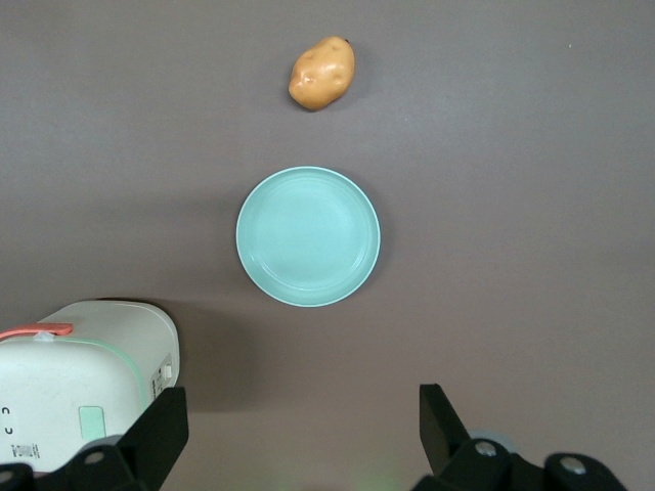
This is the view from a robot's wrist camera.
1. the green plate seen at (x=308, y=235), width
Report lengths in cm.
20.3 cm.
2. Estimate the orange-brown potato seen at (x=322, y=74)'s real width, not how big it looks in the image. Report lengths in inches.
3.7 in.
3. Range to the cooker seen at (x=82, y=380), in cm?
42.7 cm.
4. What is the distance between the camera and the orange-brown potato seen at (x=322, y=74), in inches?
18.8 in.
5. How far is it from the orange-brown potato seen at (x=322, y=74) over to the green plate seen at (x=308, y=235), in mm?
214 mm.
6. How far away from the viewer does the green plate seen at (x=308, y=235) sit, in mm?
564 mm.
